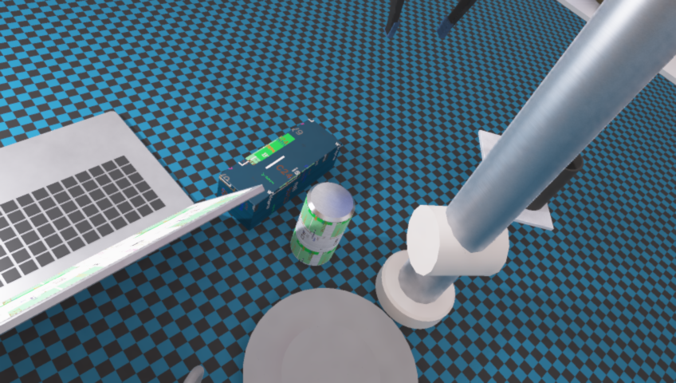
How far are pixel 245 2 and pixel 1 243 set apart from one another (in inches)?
28.26

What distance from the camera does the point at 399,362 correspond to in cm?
62.4

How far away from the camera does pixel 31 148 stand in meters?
0.673

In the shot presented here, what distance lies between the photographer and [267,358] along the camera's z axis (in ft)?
1.909

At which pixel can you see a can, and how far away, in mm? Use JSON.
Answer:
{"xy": [322, 223], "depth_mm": 606}

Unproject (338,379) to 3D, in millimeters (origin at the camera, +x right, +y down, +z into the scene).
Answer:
(1, 237, 596)

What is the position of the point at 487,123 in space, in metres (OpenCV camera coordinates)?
(0.326, -0.149, 1.030)

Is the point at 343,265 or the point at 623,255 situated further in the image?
the point at 623,255

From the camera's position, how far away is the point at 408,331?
2.193 ft

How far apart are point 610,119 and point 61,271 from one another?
0.617 meters

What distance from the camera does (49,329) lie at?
54.6cm

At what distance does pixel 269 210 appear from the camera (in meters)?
0.710

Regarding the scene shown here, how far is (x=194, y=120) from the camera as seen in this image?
805mm

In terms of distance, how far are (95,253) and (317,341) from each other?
30.8 cm

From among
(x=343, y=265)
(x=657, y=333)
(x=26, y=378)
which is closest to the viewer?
(x=26, y=378)

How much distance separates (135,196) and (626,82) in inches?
23.63

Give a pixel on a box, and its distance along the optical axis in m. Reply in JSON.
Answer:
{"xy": [280, 171], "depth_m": 0.701}

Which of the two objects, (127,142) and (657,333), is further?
(657,333)

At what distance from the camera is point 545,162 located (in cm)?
43.5
